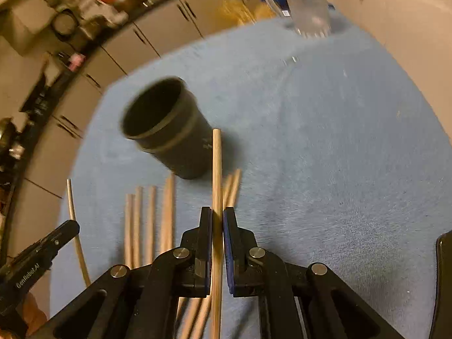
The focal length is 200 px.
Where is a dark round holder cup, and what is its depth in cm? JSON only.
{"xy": [174, 125], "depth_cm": 16.7}
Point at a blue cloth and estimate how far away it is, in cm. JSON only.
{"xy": [353, 181], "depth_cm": 16.5}
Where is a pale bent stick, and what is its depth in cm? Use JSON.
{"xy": [82, 261], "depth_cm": 17.4}
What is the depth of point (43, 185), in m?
0.730
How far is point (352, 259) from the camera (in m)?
0.133
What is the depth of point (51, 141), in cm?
81.6
